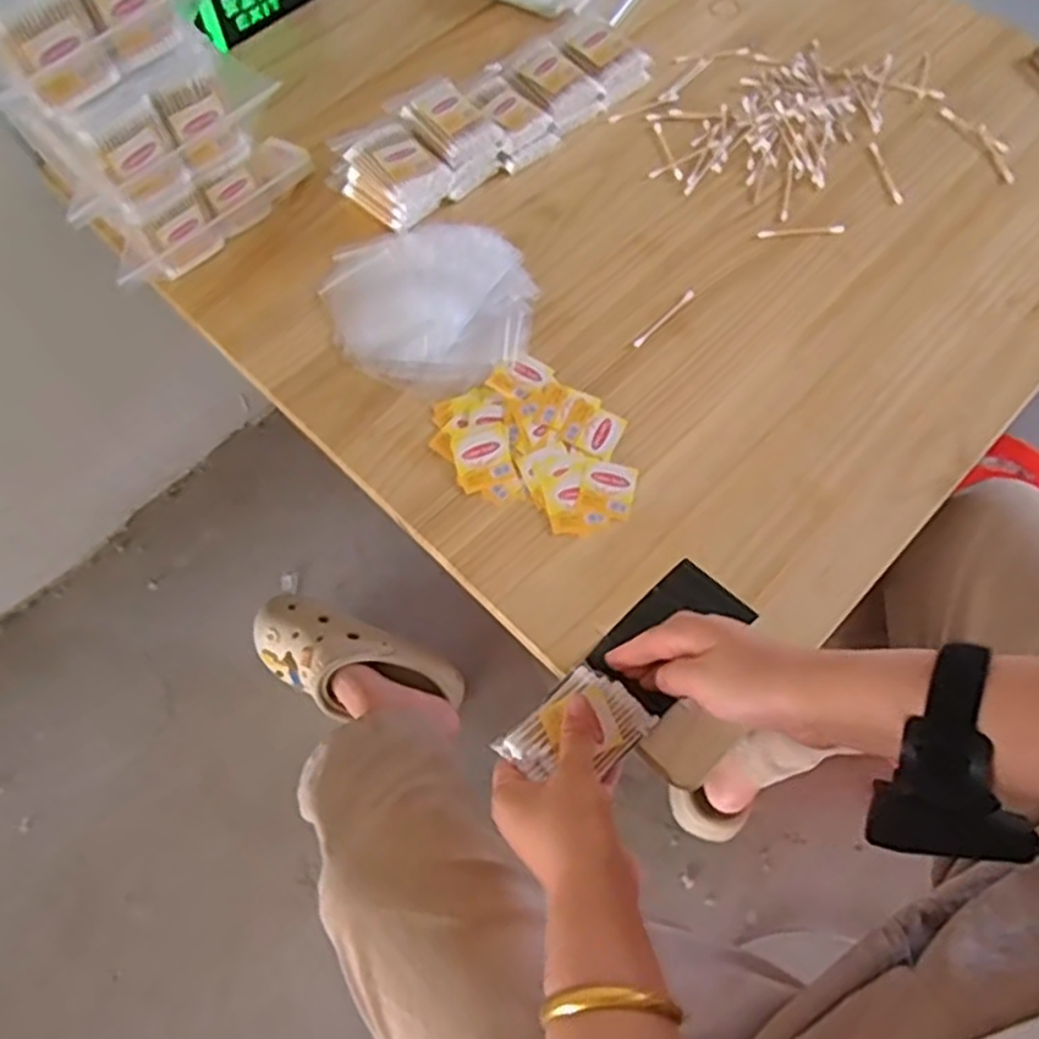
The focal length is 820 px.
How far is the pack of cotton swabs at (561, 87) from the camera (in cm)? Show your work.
Opposite edges: (521, 49), (590, 120)
True size: about 9.1 cm
Apparent size = sqrt((590 - 521)^2 + (120 - 49)^2) = 99 px
Distance = focal length * true size / apparent size = 820 * 9.1 / 99 = 75.4 cm
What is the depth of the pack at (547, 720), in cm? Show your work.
Opposite edges: (527, 778), (627, 689)
True size: about 8.4 cm
Apparent size = sqrt((627 - 527)^2 + (778 - 689)^2) = 134 px
Distance = focal length * true size / apparent size = 820 * 8.4 / 134 = 51.4 cm
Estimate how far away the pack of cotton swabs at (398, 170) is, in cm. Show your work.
Opposite edges: (339, 135), (433, 211)
True size: about 10.4 cm
Apparent size = sqrt((433 - 339)^2 + (211 - 135)^2) = 121 px
Distance = focal length * true size / apparent size = 820 * 10.4 / 121 = 70.5 cm
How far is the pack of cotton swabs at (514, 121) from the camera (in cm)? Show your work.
Opposite edges: (484, 70), (530, 163)
True size: about 9.5 cm
Apparent size = sqrt((530 - 484)^2 + (163 - 70)^2) = 104 px
Distance = focal length * true size / apparent size = 820 * 9.5 / 104 = 74.9 cm
